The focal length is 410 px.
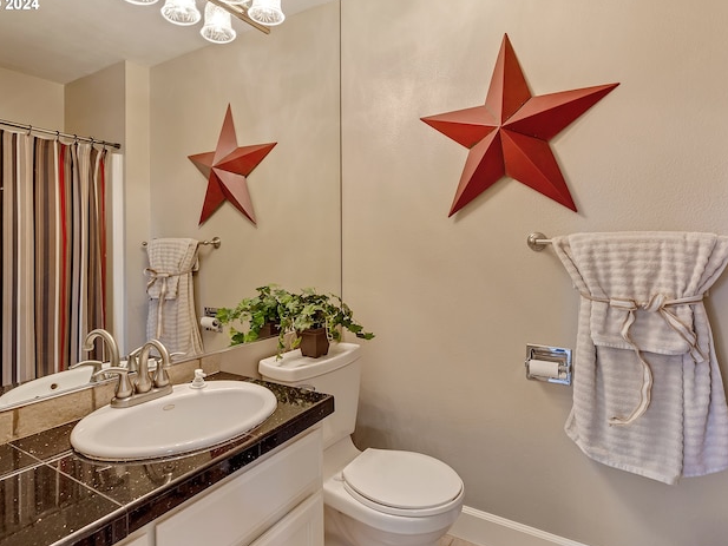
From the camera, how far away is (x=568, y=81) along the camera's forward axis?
1.53 m

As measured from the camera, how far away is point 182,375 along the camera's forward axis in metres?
1.41

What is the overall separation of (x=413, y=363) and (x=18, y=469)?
4.62ft

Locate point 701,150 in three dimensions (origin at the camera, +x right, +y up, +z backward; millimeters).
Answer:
(1113, 404, -1357)

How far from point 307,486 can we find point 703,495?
1.34 meters

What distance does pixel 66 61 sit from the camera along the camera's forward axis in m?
1.13

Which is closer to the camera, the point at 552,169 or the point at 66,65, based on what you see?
the point at 66,65

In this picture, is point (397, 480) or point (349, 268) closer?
point (397, 480)

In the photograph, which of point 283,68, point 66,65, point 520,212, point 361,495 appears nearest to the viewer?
point 66,65

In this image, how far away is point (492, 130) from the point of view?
5.34 feet

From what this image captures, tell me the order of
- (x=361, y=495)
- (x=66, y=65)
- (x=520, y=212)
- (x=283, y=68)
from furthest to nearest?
1. (x=283, y=68)
2. (x=520, y=212)
3. (x=361, y=495)
4. (x=66, y=65)

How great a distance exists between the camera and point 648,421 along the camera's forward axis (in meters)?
1.38

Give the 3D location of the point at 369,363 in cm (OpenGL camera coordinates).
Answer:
(3, -45, -202)

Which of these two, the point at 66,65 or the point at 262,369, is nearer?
the point at 66,65

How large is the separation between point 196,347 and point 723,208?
1.84 m

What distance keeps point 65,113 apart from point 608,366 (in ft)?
6.08

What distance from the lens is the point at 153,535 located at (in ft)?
2.56

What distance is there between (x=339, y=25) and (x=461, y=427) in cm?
200

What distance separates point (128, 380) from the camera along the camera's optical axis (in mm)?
1135

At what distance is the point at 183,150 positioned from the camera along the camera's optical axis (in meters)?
1.49

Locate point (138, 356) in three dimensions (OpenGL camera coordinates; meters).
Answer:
(-0.66, -0.24, -1.19)

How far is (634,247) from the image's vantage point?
1365 mm

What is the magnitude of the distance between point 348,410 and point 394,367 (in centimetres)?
33
